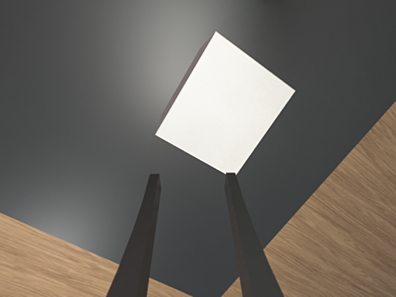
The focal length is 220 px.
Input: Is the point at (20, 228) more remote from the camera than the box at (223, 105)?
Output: Yes.
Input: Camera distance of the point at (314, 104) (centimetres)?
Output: 28.9
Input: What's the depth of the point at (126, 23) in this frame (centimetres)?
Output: 23.8
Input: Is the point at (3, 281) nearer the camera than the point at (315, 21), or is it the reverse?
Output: point at (315, 21)
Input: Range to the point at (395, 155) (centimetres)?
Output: 106.8
